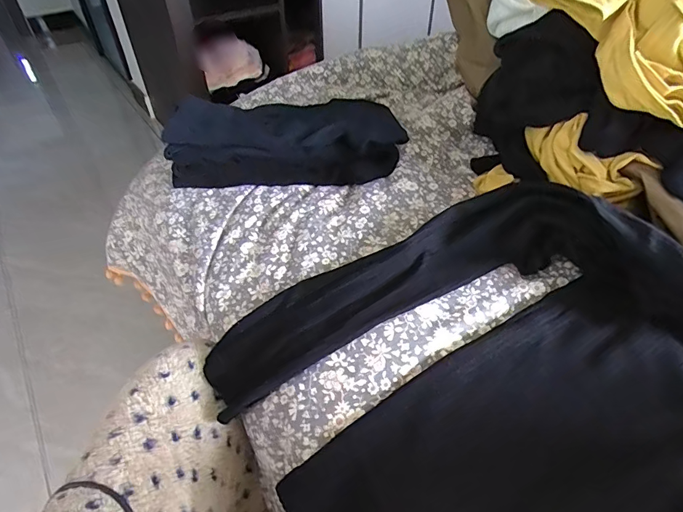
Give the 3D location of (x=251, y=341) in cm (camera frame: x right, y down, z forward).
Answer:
(-8.5, 8.0, 40.5)

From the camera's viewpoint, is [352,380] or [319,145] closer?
[352,380]

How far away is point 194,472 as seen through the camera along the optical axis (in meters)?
0.39

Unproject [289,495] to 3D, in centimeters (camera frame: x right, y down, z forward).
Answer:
(-4.1, 18.9, 33.7)

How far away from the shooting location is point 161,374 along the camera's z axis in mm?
416

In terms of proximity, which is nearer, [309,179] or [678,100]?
[678,100]

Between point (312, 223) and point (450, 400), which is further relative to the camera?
point (312, 223)

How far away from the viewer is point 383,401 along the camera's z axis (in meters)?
0.35

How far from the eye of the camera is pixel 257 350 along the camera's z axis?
0.40 m

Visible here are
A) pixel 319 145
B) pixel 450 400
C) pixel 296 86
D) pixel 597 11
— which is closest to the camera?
pixel 450 400

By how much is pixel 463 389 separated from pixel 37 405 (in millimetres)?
958

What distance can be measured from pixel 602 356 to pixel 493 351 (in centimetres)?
8.9

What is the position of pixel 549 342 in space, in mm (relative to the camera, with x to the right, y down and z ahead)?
(178, 74, 365)

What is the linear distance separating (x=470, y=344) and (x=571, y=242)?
0.17 meters

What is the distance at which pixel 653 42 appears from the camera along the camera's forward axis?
0.36 metres

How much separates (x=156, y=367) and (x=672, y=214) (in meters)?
0.49

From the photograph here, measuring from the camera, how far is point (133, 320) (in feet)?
3.54

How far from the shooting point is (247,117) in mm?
584

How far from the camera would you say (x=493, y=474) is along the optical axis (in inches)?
11.98

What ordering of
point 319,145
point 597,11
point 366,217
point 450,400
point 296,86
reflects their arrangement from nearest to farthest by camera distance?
1. point 450,400
2. point 597,11
3. point 366,217
4. point 319,145
5. point 296,86

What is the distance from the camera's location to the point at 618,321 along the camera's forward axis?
374 mm

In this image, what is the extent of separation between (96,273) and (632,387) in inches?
49.86

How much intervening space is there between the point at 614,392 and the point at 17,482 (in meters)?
1.00
